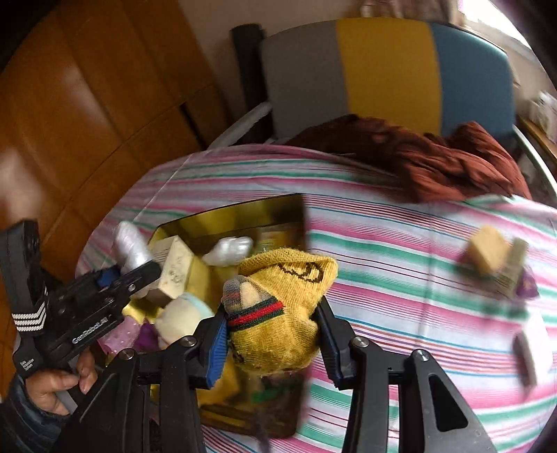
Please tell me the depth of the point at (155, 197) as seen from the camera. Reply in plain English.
From the look of it, the point at (155, 197) is 56.3 cm from the camera.
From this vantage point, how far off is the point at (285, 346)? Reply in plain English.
The depth of the point at (285, 346) is 9.0 cm.
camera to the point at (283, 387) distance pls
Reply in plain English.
The point at (283, 387) lies at roughly 16.9 cm from the camera.
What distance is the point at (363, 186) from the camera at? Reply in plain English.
The scene depth at the point at (363, 186) is 32.5 cm.
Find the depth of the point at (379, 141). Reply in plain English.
From the viewpoint of this photo, the point at (379, 141) is 28.7 cm away.
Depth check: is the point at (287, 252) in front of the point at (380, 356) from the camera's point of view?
No
